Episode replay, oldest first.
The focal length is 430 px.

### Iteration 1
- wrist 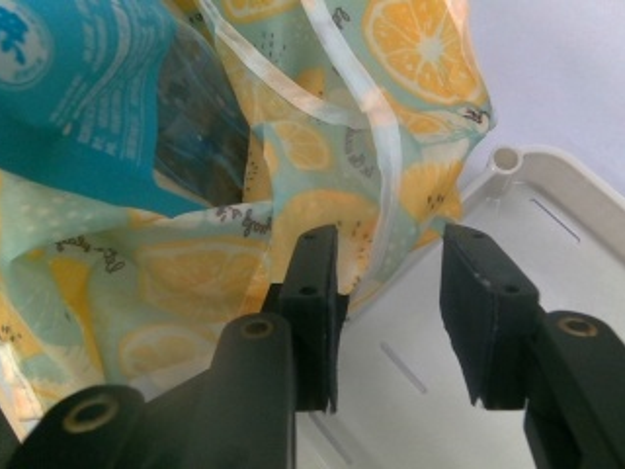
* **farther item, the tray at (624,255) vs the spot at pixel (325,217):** tray at (624,255)

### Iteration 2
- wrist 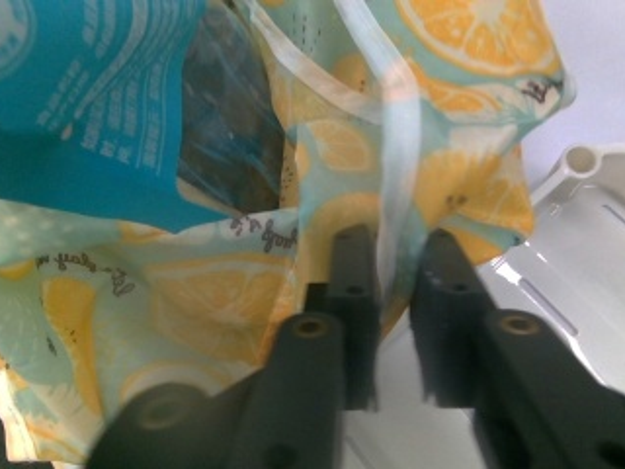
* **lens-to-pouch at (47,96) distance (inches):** 2.8
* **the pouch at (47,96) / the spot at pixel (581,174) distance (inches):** 7.4
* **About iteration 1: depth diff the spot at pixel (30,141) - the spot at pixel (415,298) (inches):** -5.6

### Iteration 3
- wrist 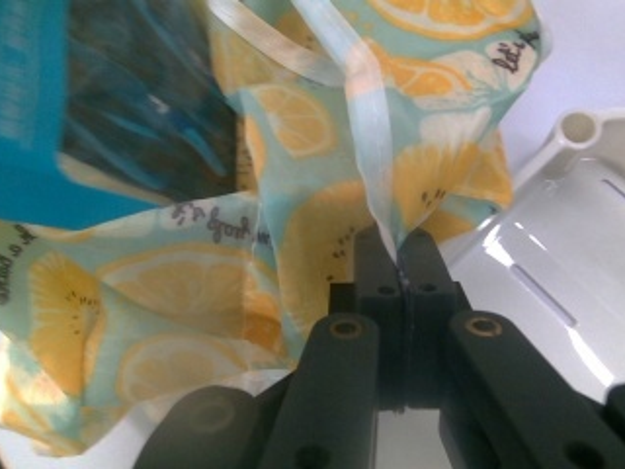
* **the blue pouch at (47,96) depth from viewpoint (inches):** 3.3
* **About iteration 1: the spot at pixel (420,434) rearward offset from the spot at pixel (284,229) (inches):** 3.8
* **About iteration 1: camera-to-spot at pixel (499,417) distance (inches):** 8.4

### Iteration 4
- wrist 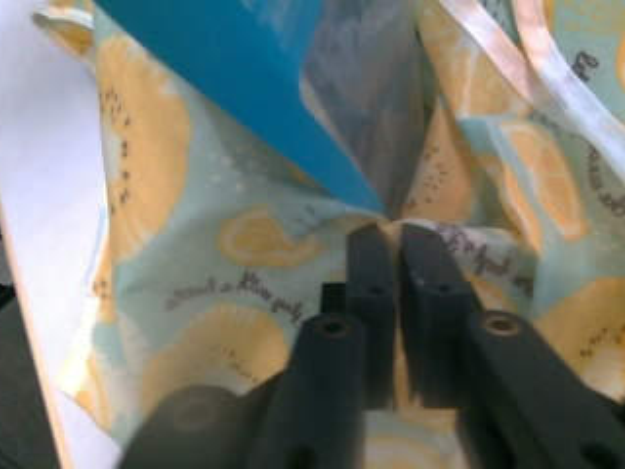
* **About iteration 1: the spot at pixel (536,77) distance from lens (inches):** 9.9
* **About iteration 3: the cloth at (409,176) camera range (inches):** 3.8
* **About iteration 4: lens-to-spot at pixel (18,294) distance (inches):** 10.6
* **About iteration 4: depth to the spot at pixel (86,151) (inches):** 10.8
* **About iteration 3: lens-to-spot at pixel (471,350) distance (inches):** 2.5
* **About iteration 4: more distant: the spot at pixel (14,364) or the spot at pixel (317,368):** spot at pixel (14,364)
